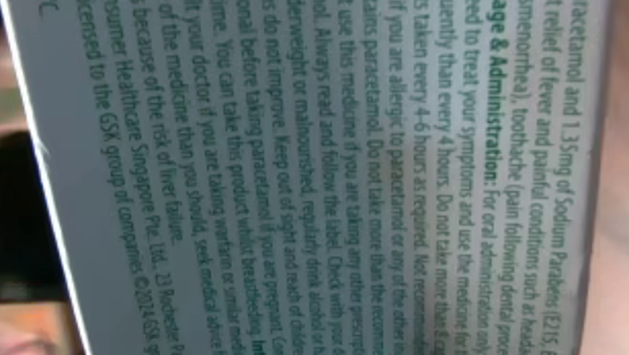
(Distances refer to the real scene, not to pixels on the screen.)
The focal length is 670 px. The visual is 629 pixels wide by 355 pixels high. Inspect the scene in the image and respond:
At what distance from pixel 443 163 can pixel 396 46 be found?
12 mm

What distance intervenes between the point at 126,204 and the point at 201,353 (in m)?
0.019

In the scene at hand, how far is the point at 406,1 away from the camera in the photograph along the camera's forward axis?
0.207ft

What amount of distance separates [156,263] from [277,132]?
19 mm

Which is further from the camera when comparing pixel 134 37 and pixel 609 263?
pixel 609 263

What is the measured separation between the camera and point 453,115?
0.065 metres

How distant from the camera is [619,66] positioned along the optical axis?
18.2cm

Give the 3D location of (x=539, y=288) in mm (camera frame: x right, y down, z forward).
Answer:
(24, 12, 70)

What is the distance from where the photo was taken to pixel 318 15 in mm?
63

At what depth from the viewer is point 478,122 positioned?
66 millimetres

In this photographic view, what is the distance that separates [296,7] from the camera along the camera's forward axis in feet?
0.207

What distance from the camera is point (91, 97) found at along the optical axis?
2.55 inches

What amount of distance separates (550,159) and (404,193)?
0.015 metres

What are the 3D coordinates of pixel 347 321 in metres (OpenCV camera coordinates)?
(0.004, 0.016, 0.072)

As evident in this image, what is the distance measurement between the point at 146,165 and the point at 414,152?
0.088 ft

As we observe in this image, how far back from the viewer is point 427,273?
7.0 centimetres

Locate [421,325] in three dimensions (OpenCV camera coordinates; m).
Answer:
(0.012, 0.016, 0.072)

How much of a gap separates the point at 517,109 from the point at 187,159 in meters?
0.033

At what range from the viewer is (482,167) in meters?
0.067

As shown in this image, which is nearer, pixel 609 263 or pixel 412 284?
pixel 412 284
